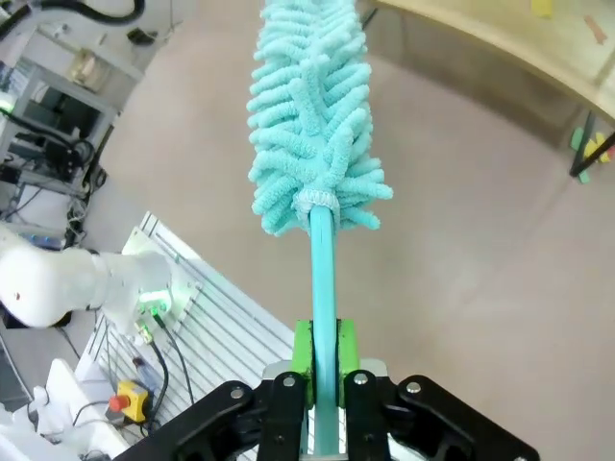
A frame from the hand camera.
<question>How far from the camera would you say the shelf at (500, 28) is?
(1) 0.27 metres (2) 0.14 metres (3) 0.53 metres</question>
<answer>(1)</answer>
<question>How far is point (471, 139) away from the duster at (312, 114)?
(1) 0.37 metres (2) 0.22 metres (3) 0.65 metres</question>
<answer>(1)</answer>
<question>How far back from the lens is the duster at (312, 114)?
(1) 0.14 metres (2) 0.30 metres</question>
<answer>(1)</answer>
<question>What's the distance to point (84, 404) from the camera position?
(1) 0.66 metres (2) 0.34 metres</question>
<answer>(1)</answer>
